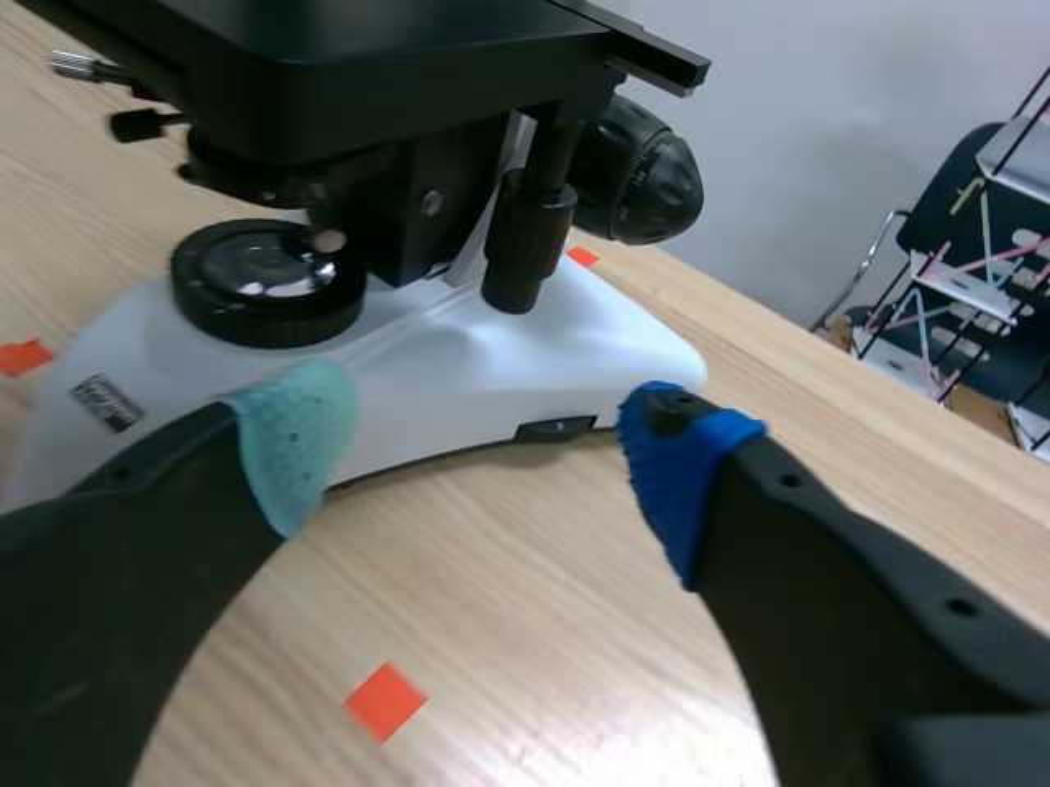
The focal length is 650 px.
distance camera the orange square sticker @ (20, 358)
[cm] About 27.1 cm
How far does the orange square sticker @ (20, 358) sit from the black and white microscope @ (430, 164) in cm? About 20.0 cm
